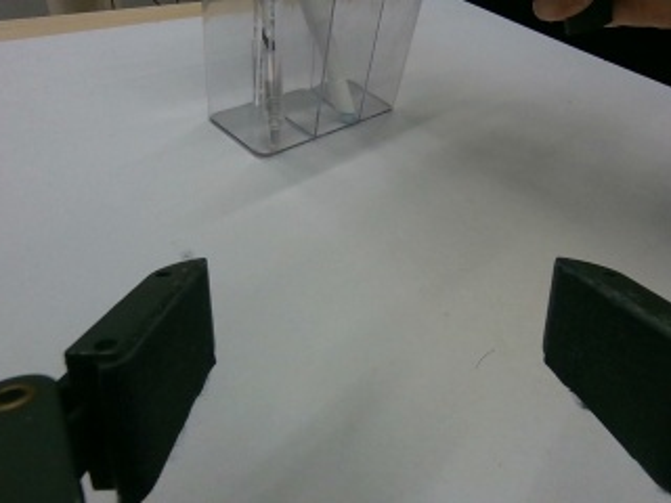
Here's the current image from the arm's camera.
Along the viewing direction, how far away is the surface at x=441, y=177? 286 millimeters
Estimate the distance from the camera to the surface at x=158, y=212. 224 millimeters
Find the distance between the surface at x=441, y=177 and the surface at x=550, y=133. 131 millimeters
Given the surface at x=550, y=133 and the surface at x=508, y=472, return the one farther from the camera. The surface at x=550, y=133
